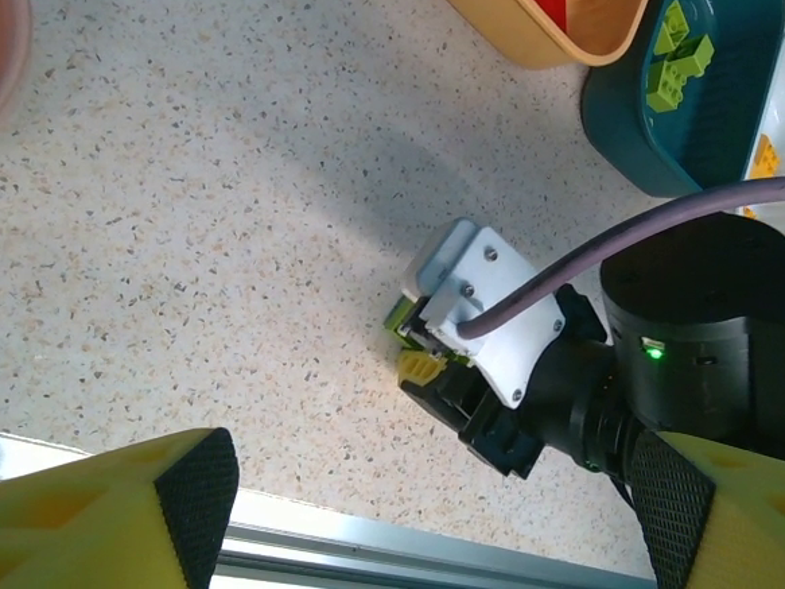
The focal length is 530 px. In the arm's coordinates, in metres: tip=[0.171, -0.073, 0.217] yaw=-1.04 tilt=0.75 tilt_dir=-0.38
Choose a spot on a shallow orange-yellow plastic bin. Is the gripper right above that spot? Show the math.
Shallow orange-yellow plastic bin: pixel (607, 3)
Spot straight below the gripper: (189, 318)
Offset right in the image ≈ 0.277 m
Offset up in the image ≈ 0.214 m
Image right, in the arm's axes = (cos(yaw), sin(yaw)) = (cos(-1.04), sin(-1.04)) = (0.506, -0.862)
Image up, in the arm's axes = (-sin(yaw), cos(yaw)) = (0.862, 0.506)
Move = offset right * image right + offset up * image up = 0.277 * (0.506, -0.862) + 0.214 * (0.862, 0.506) = (0.325, -0.130) m
Target = tip + move = (0.171, -0.073) + (0.325, -0.130) = (0.496, -0.203) m
Distance to move = sqrt(0.325^2 + (-0.130)^2) = 0.350 m
Lined up (within 0.02 m)? 0.350 >= 0.02, so no
